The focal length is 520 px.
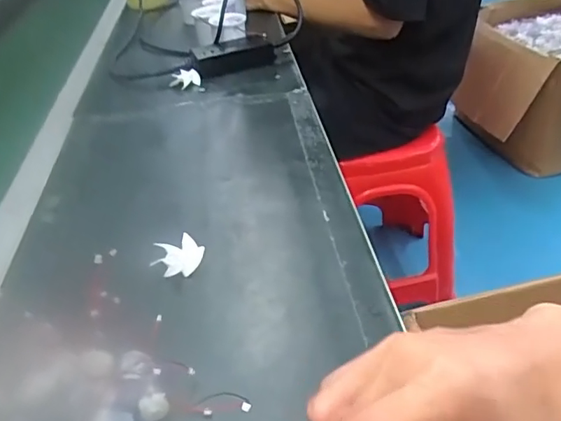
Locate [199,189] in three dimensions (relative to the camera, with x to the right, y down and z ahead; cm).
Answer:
(-8.0, -2.1, 51.2)

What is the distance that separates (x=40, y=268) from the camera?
0.430 m

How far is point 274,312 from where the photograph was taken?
38.1 centimetres

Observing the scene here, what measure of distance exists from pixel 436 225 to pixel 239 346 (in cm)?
90.4

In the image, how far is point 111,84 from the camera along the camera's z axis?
2.502 ft

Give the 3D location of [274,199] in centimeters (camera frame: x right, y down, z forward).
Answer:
(-0.6, -1.0, 49.2)

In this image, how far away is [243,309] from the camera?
0.384 meters

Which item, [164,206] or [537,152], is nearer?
[164,206]

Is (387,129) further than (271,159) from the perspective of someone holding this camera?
Yes

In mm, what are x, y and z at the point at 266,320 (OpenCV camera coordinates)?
(-10, 80, 377)

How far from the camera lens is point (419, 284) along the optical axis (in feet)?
3.923

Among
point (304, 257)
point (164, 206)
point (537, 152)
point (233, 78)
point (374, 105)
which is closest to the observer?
point (304, 257)

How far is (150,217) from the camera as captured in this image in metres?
0.466

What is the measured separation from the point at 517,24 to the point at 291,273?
75.14 inches

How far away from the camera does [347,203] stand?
18.93 inches

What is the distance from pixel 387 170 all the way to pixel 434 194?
14.1cm

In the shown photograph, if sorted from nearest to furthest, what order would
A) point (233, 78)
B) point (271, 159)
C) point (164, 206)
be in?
point (164, 206)
point (271, 159)
point (233, 78)

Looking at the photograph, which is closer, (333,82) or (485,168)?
(333,82)

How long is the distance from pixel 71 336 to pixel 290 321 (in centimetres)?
15.2

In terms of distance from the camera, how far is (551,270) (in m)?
1.792

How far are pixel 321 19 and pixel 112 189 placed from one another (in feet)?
1.920

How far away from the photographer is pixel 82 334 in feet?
1.164

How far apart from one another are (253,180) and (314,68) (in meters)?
0.598
